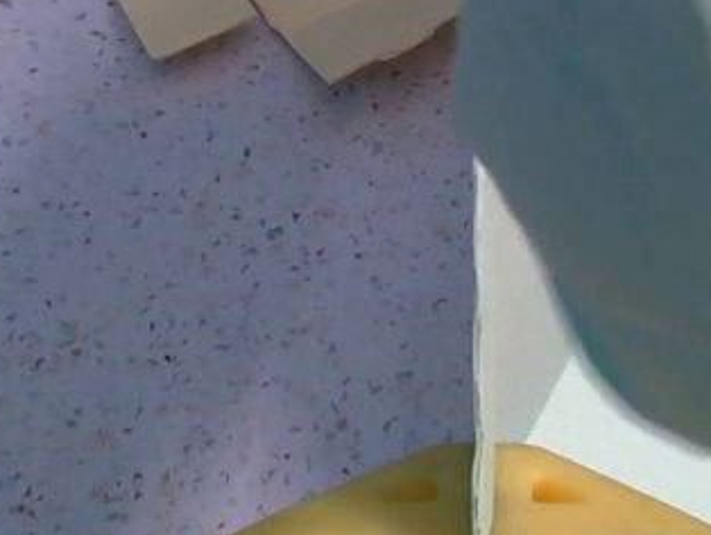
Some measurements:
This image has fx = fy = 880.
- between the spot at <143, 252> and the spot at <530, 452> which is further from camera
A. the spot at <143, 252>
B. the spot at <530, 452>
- A
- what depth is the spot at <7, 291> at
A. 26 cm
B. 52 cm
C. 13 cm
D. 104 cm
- A
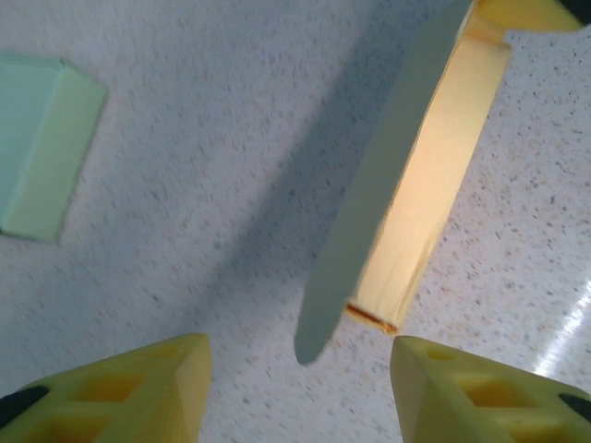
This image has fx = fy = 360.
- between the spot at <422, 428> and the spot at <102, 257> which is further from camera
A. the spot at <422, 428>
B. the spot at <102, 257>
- B
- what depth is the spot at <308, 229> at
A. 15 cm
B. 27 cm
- B
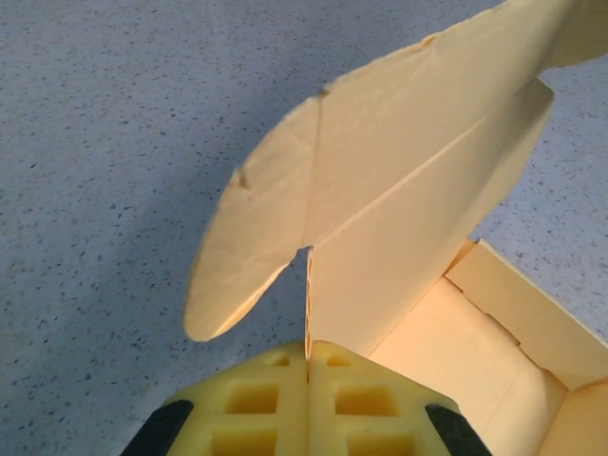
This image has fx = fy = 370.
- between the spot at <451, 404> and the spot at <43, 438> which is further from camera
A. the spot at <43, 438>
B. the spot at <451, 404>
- A
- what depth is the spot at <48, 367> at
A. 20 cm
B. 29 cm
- A
